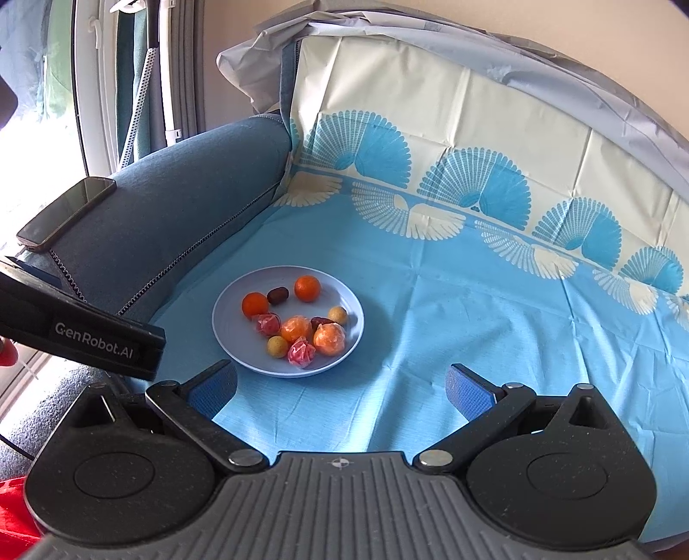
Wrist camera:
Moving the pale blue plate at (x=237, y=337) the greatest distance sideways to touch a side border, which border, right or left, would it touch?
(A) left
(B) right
B
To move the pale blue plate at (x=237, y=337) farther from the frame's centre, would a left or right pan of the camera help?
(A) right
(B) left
A
